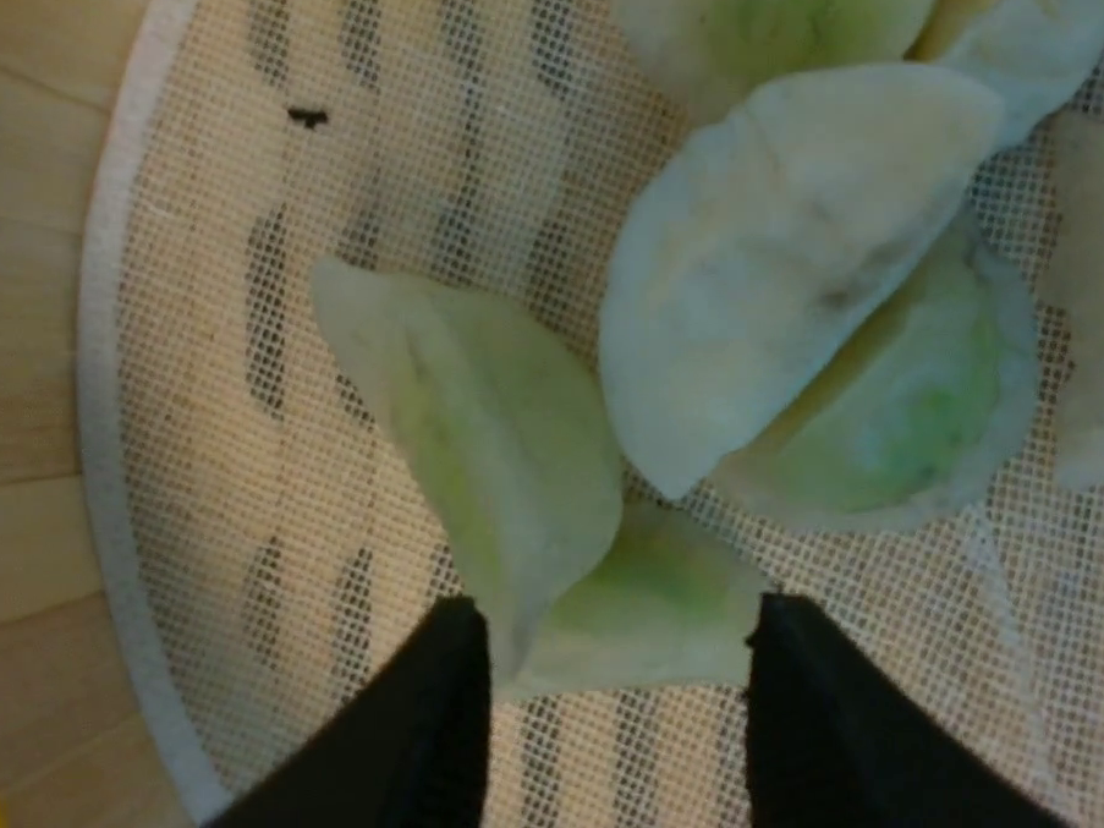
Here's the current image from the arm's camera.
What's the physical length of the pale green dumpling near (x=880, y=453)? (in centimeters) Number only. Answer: 4.1
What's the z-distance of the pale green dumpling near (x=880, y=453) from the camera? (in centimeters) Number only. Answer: 13.4
